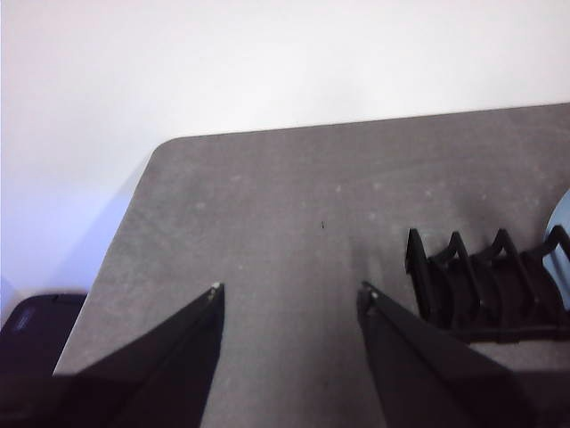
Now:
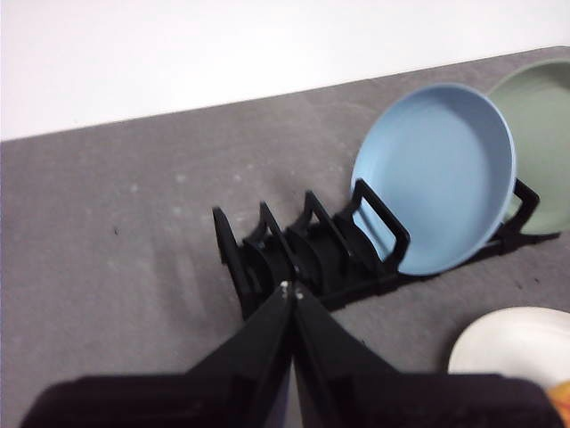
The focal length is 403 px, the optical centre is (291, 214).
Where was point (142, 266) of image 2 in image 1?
[342, 259]
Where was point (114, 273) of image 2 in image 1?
[320, 260]
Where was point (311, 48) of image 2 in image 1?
[527, 67]
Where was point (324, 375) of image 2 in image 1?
on the gripper
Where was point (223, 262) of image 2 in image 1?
[407, 272]
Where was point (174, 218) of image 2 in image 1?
[369, 222]
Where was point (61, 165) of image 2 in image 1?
[284, 159]
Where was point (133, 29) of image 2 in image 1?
[359, 49]
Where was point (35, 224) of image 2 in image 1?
[266, 207]
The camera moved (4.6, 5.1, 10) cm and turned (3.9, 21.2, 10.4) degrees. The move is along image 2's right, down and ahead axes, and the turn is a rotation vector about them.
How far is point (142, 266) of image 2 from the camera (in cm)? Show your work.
Match in image 1: (342, 259)
Lens distortion: small
Corrected for the turn = (342, 259) rotated by (-3.9, -21.2, -10.4) degrees = (201, 292)
Shift in x = 201 - 142 = 59 px
Pixels from centre = 201 - 291 = -90 px
Depth = (focal length * move right - pixels from centre * move ahead) / shift = (403 * 4.6 - (-90) * 10) / 59 = (1853.8 - (-900)) / 59 = 2753.8 / 59 = 46.7 cm
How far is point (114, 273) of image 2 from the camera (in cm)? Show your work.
Match in image 1: (320, 260)
Lens distortion: small
Corrected for the turn = (320, 260) rotated by (-3.9, -21.2, -10.4) degrees = (179, 298)
Shift in x = 179 - 114 = 65 px
Pixels from centre = 179 - 291 = -112 px
Depth = (focal length * move right - pixels from centre * move ahead) / shift = (403 * 4.6 - (-112) * 10) / 65 = (1853.8 - (-1120)) / 65 = 2973.8 / 65 = 45.8 cm
